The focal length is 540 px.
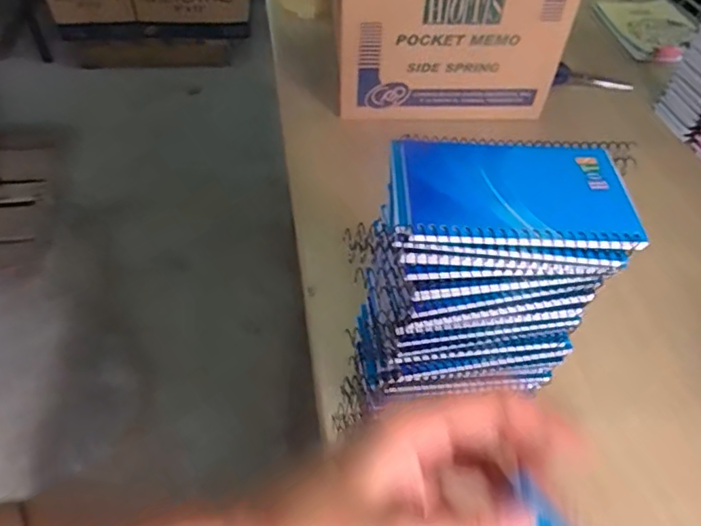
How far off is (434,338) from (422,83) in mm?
555

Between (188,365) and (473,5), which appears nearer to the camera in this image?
(473,5)

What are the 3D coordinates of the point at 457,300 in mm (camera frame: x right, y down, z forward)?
(67, 24, 344)

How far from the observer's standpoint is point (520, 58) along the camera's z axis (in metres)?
0.803

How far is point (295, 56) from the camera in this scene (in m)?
1.165

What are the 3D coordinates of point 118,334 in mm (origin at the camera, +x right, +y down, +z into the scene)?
(-740, 229, 1731)

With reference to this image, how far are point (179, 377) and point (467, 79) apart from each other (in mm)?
1293

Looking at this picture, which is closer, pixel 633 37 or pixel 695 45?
pixel 695 45

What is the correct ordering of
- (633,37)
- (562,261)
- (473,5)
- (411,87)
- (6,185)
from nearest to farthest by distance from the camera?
(562,261) < (473,5) < (411,87) < (633,37) < (6,185)

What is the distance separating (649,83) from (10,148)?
7.547ft

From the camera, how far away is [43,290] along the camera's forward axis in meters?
1.893

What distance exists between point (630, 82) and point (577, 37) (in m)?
0.174

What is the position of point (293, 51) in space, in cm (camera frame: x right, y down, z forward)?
(-12.1, -45.0, 116.5)

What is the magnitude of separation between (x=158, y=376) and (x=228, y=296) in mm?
338

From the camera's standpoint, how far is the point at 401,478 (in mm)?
219

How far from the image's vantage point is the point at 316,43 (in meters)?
1.147

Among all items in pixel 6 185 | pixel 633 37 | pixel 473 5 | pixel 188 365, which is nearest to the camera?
pixel 473 5

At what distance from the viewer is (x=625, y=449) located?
0.526 meters

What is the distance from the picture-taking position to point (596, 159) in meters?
0.355

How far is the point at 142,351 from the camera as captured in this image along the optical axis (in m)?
1.715

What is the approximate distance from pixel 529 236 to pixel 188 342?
5.212 ft

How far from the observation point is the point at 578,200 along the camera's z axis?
1.083ft

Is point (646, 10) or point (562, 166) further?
point (646, 10)
